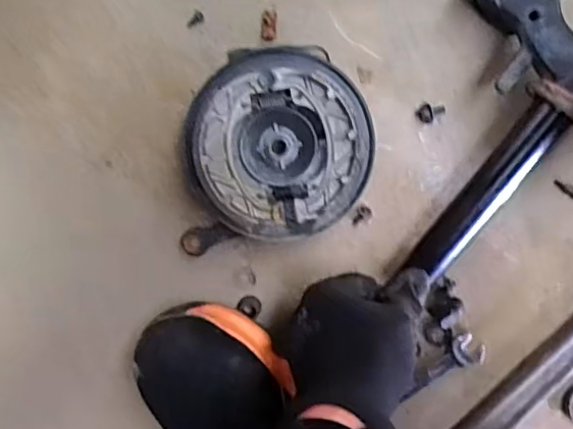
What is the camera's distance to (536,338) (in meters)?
0.47

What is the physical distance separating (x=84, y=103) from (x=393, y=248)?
0.818ft

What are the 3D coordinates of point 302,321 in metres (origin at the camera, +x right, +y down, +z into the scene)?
(0.010, 0.066, 0.373)

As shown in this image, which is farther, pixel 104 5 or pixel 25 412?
pixel 25 412

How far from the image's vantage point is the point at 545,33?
37.5 centimetres

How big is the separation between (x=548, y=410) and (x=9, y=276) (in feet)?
1.40

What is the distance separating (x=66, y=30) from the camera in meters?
0.44

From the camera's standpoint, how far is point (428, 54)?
0.43 meters

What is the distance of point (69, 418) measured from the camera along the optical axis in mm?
485

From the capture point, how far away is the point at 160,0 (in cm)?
43.2

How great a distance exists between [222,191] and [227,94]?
0.203ft

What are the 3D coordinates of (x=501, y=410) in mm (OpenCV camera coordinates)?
(164, 149, 463)

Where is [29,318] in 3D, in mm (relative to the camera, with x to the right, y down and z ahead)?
(-196, 79, 466)

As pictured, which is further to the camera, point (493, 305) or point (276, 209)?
point (493, 305)

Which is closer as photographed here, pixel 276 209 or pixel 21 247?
pixel 276 209

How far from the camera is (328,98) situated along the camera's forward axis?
0.39 meters

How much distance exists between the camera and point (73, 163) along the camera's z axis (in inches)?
17.63

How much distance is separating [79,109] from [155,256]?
0.12 meters

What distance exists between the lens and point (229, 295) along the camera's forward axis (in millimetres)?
464

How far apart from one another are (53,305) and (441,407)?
31.0 centimetres

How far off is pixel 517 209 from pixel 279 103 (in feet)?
0.63
